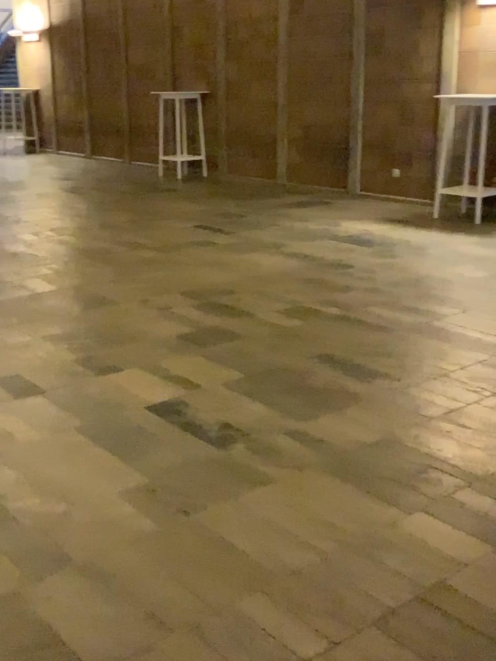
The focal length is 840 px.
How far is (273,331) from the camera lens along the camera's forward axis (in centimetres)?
479

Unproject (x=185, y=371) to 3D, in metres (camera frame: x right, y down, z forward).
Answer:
(-0.31, 0.20, 4.20)

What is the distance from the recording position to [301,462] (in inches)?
130

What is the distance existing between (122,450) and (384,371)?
1489 mm

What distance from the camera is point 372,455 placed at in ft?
11.1

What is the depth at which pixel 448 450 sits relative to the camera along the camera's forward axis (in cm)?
343

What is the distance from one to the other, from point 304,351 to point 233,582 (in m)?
2.07

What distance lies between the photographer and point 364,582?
101 inches

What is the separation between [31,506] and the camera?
9.67ft

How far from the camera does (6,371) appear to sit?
13.7 ft

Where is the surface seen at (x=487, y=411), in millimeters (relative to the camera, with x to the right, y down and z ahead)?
(1052, 354, 3806)

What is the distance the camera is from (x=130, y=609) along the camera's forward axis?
2420mm

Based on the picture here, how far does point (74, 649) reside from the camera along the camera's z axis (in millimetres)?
2252

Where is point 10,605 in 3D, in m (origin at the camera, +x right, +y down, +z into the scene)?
(-0.67, 0.78, 2.41)
